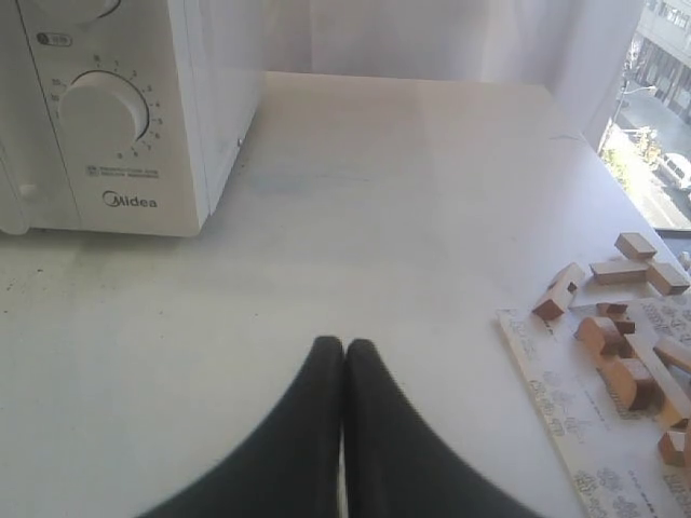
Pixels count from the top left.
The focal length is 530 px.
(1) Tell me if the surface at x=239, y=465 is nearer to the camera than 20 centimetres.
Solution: yep
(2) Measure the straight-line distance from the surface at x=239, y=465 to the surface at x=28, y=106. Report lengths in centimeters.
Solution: 32.8 centimetres
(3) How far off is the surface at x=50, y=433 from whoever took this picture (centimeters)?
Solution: 27.6 centimetres
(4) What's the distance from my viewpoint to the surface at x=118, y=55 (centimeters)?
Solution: 30.1 centimetres
